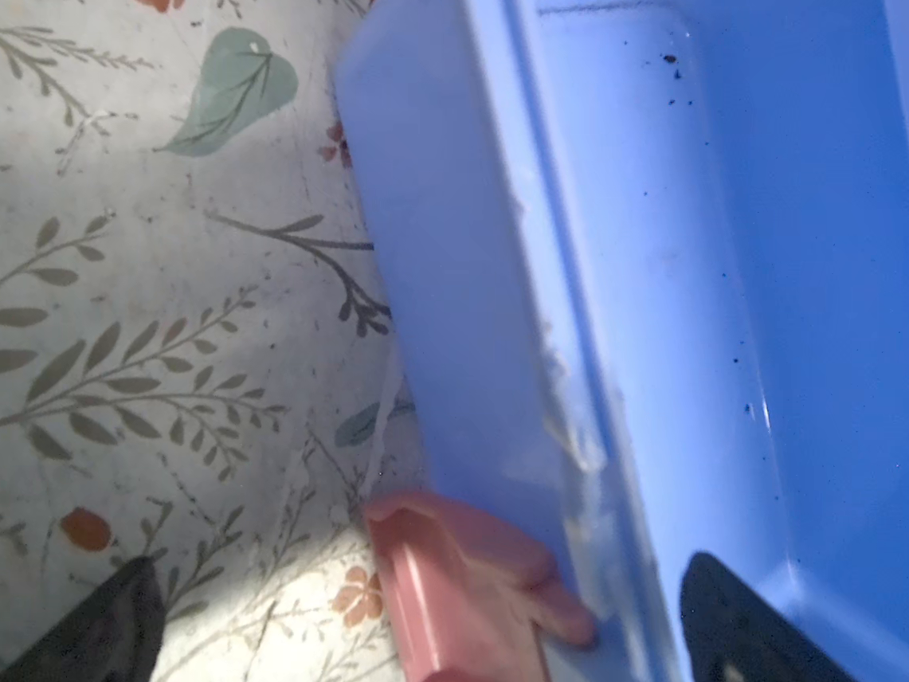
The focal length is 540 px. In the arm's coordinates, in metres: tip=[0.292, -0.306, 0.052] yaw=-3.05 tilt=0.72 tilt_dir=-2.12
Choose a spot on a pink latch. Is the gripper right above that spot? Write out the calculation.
Pink latch: at (474, 656)
Going straight down, the gripper lands at: (338, 523)
Gap right in the image ~ 0.023 m
Gap up in the image ~ -0.023 m
Image right, in the arm's axes = (cos(yaw), sin(yaw)) = (cos(-3.05), sin(-3.05)) = (-0.996, -0.091)
Image up, in the arm's axes = (-sin(yaw), cos(yaw)) = (0.091, -0.996)
Move = gap right * image right + gap up * image up = 0.023 * (-0.996, -0.091) + (-0.023) * (0.091, -0.996) = (-0.025, 0.021) m
New position = tip + move = (0.292, -0.306) + (-0.025, 0.021) = (0.267, -0.285) m
Length of the move = sqrt((-0.025)**2 + 0.021**2) = 0.033 m
Lined up (within 0.02 m)? 0.033 >= 0.02, so no
